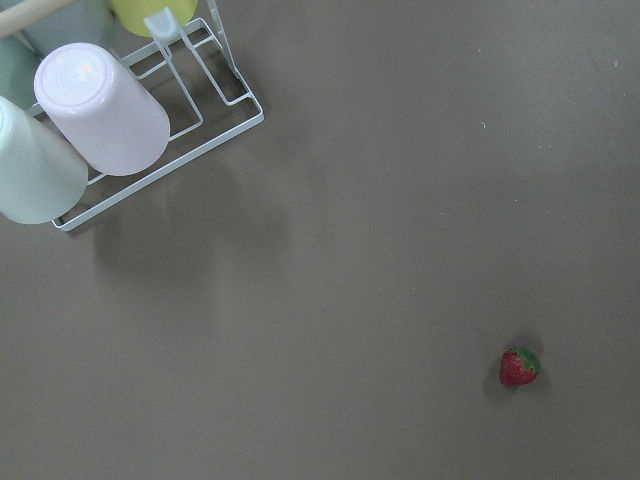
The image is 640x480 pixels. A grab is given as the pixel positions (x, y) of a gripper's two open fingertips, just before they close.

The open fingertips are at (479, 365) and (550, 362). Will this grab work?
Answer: Yes

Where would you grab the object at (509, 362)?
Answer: [[515, 336], [515, 396]]

